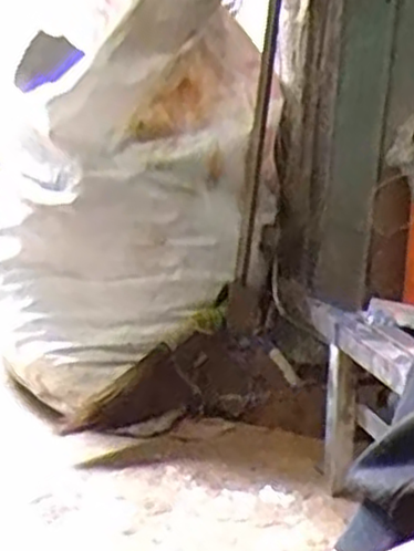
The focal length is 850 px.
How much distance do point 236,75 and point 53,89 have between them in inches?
9.94

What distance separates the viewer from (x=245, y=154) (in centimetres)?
110.0

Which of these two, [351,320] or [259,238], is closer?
[351,320]

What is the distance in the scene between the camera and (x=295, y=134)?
1.141 meters

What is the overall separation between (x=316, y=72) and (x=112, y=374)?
1.558ft

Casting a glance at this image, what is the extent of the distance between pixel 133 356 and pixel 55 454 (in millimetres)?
188

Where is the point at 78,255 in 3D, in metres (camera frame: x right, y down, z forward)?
(-0.158, -0.024, 1.081)

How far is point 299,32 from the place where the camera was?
3.684 ft

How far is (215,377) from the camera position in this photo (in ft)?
3.641

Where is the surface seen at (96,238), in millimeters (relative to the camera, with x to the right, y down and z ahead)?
(-132, -43, 1059)

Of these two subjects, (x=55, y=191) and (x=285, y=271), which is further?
(x=285, y=271)

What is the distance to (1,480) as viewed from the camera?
959 mm

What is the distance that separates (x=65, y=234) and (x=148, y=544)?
413 millimetres

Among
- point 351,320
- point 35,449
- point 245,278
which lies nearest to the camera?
point 351,320

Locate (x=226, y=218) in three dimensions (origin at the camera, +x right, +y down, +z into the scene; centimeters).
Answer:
(2.6, -7.2, 110.5)

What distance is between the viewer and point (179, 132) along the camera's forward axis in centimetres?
111.5

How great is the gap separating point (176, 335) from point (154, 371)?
53 mm

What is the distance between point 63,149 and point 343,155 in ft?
1.212

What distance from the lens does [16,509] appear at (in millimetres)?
908

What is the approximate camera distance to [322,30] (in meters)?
1.095

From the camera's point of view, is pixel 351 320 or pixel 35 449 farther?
pixel 35 449

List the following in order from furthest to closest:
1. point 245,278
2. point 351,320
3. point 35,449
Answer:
1. point 245,278
2. point 35,449
3. point 351,320

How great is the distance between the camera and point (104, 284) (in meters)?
1.095
